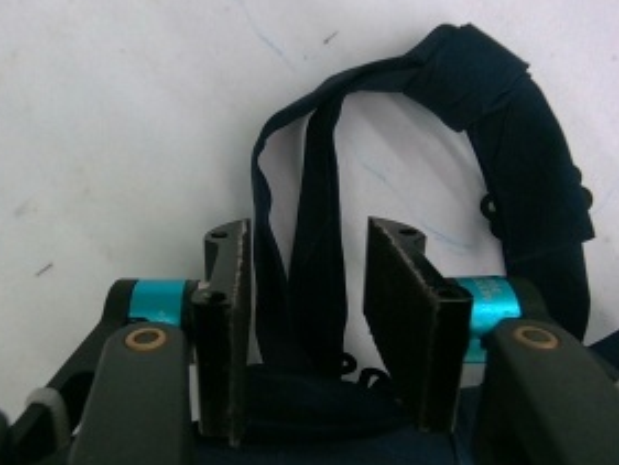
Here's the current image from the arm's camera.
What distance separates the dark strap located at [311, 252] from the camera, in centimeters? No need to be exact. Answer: approx. 10 centimeters
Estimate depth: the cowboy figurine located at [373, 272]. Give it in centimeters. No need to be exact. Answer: not in this picture
